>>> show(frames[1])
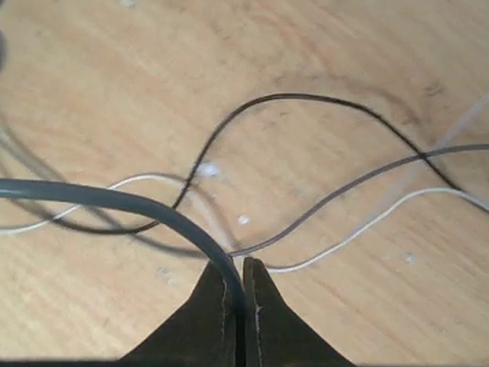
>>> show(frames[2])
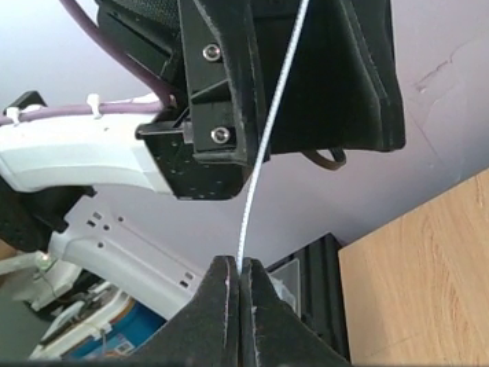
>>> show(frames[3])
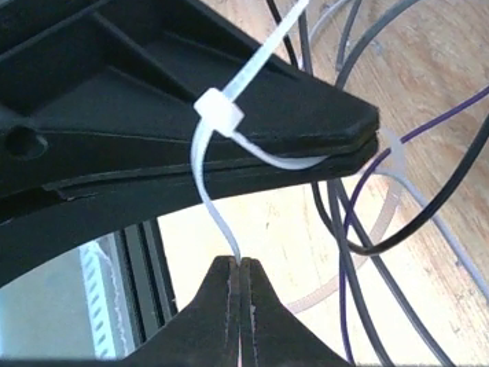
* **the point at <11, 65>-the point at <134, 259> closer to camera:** The point at <11, 65>
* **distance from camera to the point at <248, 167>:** 13.1 centimetres
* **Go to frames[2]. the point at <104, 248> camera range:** 50.3 centimetres
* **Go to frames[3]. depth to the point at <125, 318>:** 38.0 centimetres
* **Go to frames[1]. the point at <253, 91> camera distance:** 29.9 centimetres
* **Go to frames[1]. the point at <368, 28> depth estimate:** 29.3 centimetres
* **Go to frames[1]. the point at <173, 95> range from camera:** 30.5 centimetres
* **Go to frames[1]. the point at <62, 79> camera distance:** 31.3 centimetres
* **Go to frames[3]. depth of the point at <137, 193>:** 13.7 centimetres
